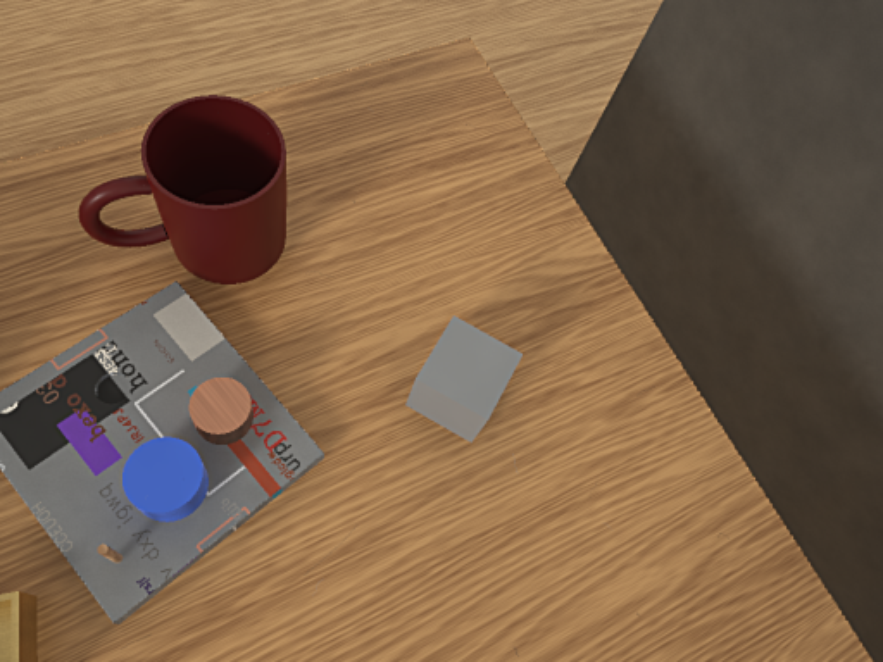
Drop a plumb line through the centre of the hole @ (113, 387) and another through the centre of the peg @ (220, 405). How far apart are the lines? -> ~59 mm.
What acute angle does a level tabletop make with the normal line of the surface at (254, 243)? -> ~1 deg.
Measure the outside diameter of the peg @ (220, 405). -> ~30 mm.
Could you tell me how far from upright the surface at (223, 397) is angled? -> ~90 deg.
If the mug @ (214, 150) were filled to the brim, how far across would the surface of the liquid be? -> ~66 mm.
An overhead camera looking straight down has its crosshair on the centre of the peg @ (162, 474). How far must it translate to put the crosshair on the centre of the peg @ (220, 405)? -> ~43 mm.
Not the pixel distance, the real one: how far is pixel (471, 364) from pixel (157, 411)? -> ~165 mm.
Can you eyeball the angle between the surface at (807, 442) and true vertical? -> ~0 deg.
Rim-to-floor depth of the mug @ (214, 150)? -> ~79 mm.
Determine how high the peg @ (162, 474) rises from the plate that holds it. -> ~23 mm.
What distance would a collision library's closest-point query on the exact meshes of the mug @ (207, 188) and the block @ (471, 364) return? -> ~109 mm.
